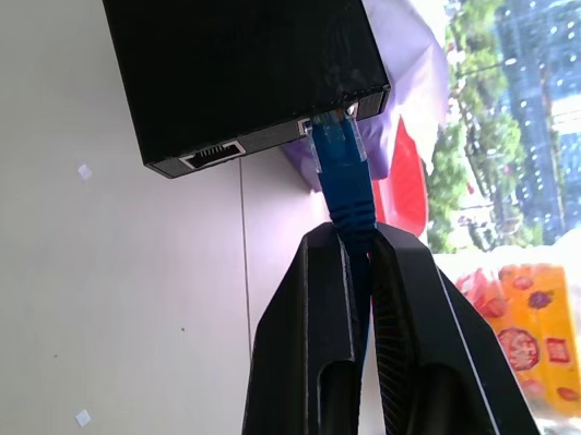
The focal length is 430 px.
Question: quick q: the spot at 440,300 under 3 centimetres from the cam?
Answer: Nope.

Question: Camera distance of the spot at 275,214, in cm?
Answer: 33.0 centimetres.

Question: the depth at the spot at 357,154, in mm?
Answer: 90 millimetres.

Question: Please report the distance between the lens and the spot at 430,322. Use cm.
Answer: 6.3 centimetres.

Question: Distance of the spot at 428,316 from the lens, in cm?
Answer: 6.4 centimetres.

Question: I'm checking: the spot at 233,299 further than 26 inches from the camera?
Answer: Nope.

